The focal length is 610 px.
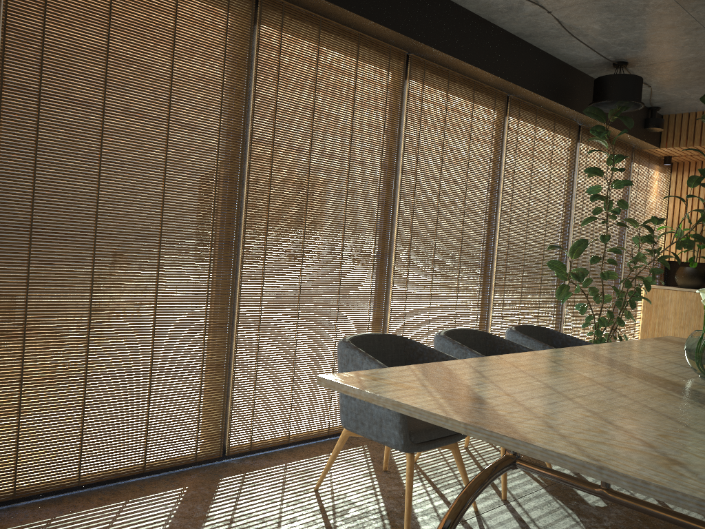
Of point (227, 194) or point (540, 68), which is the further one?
point (540, 68)

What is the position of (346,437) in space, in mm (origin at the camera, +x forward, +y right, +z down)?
(3635, -35, 1031)

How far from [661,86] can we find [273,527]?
20.2 feet

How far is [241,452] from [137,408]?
87cm

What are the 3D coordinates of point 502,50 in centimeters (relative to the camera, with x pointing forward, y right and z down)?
(540, 133, -189)

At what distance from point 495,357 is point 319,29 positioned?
258 centimetres

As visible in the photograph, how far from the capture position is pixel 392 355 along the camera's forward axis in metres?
3.87

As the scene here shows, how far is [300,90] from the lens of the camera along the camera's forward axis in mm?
4216

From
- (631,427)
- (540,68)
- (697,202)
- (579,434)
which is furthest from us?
(697,202)

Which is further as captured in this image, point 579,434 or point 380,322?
point 380,322

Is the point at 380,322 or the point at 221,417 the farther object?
the point at 380,322

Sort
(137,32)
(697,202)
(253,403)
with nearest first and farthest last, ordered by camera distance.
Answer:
(137,32)
(253,403)
(697,202)

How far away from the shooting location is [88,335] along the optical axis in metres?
3.35

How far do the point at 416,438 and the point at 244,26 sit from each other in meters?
2.72

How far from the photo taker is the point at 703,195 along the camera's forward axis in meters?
8.56

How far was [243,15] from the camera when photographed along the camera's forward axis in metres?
3.87

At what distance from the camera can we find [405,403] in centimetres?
217

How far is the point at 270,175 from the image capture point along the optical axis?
4.10 m

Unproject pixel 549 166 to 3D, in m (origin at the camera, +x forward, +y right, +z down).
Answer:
(6.55, 2.11, -1.05)

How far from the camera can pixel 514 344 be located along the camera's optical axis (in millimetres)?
4398

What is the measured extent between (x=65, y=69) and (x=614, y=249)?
558cm

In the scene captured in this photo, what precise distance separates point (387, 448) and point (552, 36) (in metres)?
3.90

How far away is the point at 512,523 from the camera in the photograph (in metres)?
3.42
